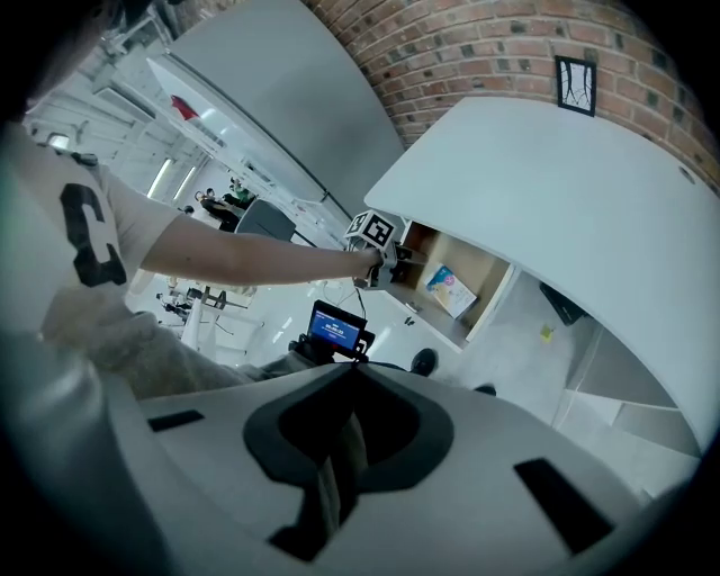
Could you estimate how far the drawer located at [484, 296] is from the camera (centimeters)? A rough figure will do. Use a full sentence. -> The depth of the drawer located at [484, 296] is 39 cm.
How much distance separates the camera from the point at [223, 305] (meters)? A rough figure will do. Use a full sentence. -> The depth of the point at [223, 305] is 2.13 m.
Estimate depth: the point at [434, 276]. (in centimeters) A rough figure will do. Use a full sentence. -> The z-distance from the camera to the point at [434, 276] is 50 cm.
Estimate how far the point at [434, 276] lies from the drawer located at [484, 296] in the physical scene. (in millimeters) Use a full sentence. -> Measured in 3D, the distance from the drawer located at [484, 296] to the point at [434, 276] is 158 mm.
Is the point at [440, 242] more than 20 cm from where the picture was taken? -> yes
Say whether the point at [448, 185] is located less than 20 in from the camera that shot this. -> yes
